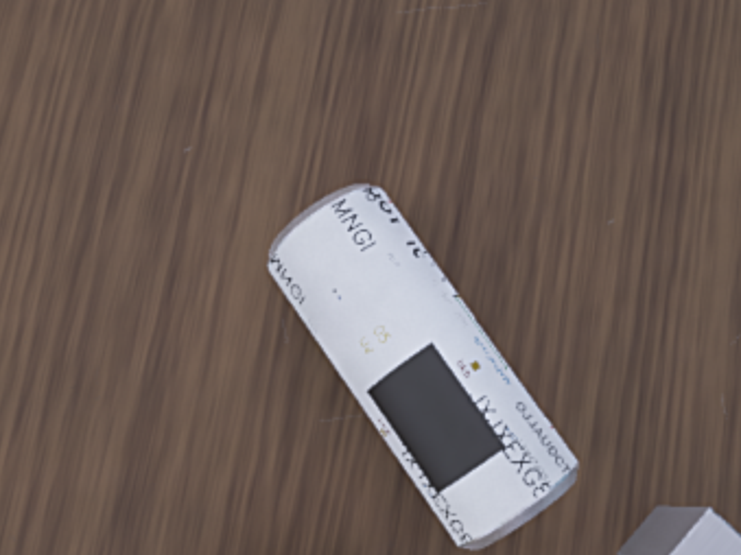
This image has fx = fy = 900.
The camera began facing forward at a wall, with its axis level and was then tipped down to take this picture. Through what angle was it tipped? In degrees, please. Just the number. 76
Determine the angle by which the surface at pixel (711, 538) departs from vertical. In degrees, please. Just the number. 90
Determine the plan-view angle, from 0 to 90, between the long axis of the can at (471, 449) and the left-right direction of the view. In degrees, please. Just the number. 56
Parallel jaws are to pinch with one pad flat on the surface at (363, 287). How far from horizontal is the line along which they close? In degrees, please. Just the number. 81
